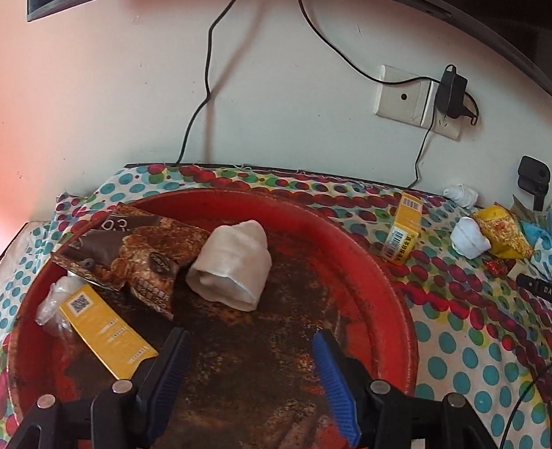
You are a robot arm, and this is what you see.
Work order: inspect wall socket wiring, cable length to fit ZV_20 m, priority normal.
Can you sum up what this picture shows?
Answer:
A robot gripper is over a round red tray holding a few items, on a table with a colourful dotted cover and more items at the right, against a pale wall.
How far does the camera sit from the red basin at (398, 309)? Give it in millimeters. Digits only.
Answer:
201
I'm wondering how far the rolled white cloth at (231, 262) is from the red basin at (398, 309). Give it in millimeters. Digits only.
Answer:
142
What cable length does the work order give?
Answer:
ZV_20 m
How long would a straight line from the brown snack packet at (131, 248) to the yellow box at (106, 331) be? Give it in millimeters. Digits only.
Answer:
64
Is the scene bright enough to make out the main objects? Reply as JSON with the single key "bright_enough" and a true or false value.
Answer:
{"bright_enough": true}
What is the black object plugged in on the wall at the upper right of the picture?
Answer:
It is a black power adapter plugged into a white wall socket.
